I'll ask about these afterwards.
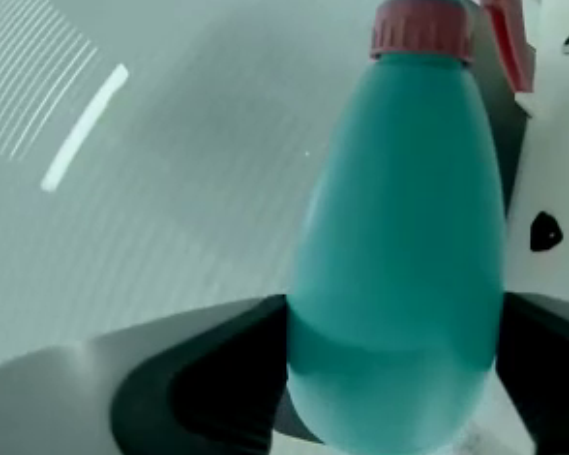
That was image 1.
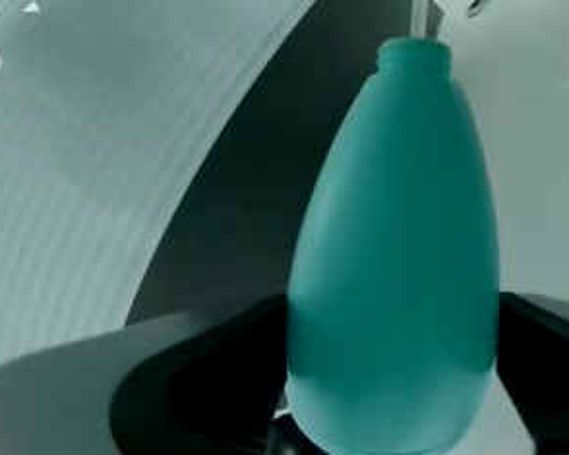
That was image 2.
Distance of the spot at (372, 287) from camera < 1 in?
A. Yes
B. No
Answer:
B
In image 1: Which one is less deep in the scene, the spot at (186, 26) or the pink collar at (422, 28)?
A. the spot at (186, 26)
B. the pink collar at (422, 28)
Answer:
B
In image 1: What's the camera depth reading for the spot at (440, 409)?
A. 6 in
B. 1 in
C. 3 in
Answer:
C
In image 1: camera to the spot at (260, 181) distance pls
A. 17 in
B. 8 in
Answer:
A
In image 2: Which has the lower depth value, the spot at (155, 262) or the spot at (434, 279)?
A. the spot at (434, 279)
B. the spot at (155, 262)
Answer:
A
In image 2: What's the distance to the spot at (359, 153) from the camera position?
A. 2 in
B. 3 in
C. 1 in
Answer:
B
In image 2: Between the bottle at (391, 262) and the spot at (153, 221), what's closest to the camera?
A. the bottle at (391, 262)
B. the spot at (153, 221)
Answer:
A
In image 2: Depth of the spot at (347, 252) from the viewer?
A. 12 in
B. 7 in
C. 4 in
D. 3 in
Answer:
D
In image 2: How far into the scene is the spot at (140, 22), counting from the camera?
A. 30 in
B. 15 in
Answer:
B
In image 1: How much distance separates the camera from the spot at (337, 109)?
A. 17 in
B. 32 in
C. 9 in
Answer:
A
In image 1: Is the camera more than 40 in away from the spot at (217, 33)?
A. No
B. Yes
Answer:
A
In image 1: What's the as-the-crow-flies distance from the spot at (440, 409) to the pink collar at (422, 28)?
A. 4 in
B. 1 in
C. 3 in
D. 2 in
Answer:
A
